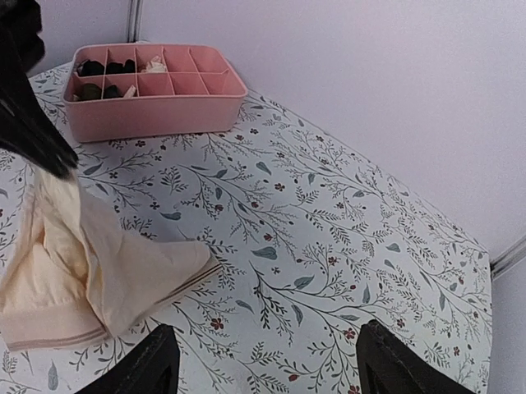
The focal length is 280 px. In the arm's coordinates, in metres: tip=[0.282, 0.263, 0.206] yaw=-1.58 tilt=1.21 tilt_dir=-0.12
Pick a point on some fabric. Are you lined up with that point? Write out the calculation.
Fabric: at (346, 252)
Spot straight below the gripper: (213, 379)
Error right in the image ≈ 0.180 m
Error up in the image ≈ 0.179 m
Image right, in the arm's axes = (cos(yaw), sin(yaw)) = (cos(-1.58), sin(-1.58)) = (-0.009, -1.000)
Image up, in the arm's axes = (-sin(yaw), cos(yaw)) = (1.000, -0.009)
Move = error right * image right + error up * image up = 0.180 * (-0.009, -1.000) + 0.179 * (1.000, -0.009) = (0.177, -0.182) m
Goal = tip + move = (0.282, 0.263) + (0.177, -0.182) = (0.459, 0.081) m
Distance to move = sqrt(0.177^2 + (-0.182)^2) = 0.254 m
Lined up (within 0.02 m)? 0.254 >= 0.02, so no
